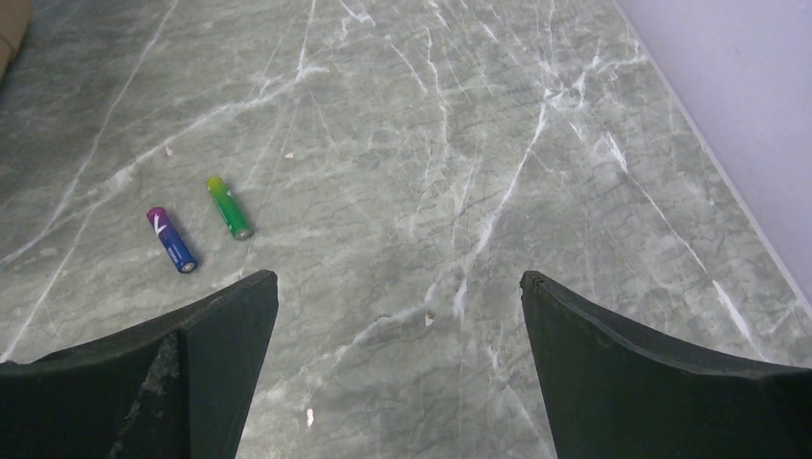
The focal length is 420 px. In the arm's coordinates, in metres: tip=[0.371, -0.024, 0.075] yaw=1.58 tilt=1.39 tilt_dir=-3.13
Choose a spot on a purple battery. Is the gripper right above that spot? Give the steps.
Purple battery: at (178, 252)
Spot straight below the gripper: (403, 332)
Offset right in the image ≈ -0.119 m
Offset up in the image ≈ 0.038 m
Image right, in the arm's axes = (cos(yaw), sin(yaw)) = (cos(1.58), sin(1.58)) = (-0.009, 1.000)
Image up, in the arm's axes = (-sin(yaw), cos(yaw)) = (-1.000, -0.009)
Move = offset right × image right + offset up × image up = -0.119 × (-0.009, 1.000) + 0.038 × (-1.000, -0.009) = (-0.037, -0.119) m
Goal = tip + move = (0.371, -0.024) + (-0.037, -0.119) = (0.334, -0.143) m
Length of the move = √((-0.037)² + (-0.119)²) = 0.125 m
Lined up (within 0.02 m)? 0.125 ≥ 0.02, so no
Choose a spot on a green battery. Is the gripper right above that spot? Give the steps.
Green battery: at (218, 188)
Spot straight below the gripper: (403, 332)
Offset right in the image ≈ -0.107 m
Offset up in the image ≈ 0.079 m
Image right, in the arm's axes = (cos(yaw), sin(yaw)) = (cos(1.58), sin(1.58)) = (-0.009, 1.000)
Image up, in the arm's axes = (-sin(yaw), cos(yaw)) = (-1.000, -0.009)
Move = offset right × image right + offset up × image up = -0.107 × (-0.009, 1.000) + 0.079 × (-1.000, -0.009) = (-0.078, -0.108) m
Goal = tip + move = (0.371, -0.024) + (-0.078, -0.108) = (0.293, -0.132) m
Length of the move = √((-0.078)² + (-0.108)²) = 0.133 m
Lined up (within 0.02 m)? 0.133 ≥ 0.02, so no
